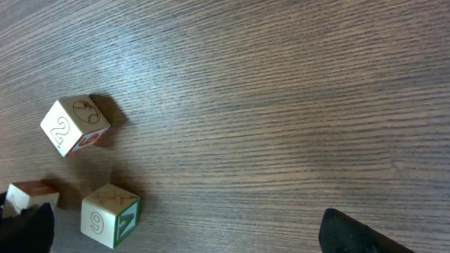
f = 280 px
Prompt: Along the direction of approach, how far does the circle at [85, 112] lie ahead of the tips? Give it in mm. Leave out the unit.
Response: 106

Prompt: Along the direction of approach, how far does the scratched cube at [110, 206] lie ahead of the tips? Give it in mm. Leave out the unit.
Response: 77

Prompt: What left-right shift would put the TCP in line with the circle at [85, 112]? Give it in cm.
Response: 7.1 to the left

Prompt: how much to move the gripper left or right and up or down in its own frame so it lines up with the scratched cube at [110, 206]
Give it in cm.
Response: 5.3 to the left / 6.3 down

